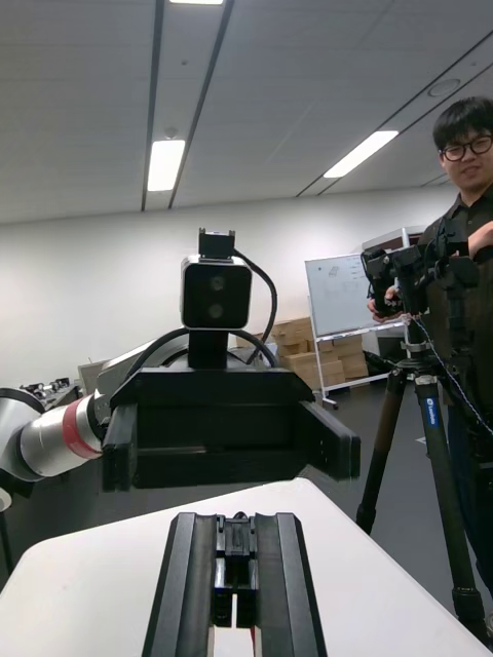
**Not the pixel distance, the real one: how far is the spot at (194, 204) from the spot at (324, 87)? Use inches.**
Roughly 101.2 in.

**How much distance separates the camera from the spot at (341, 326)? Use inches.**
Roughly 188.0 in.

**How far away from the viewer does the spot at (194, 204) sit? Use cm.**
Roughly 532.5 cm.

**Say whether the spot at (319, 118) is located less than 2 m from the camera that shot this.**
No.

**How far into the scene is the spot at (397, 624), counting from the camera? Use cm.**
Roughly 57.0 cm.

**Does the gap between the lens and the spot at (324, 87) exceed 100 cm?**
Yes.

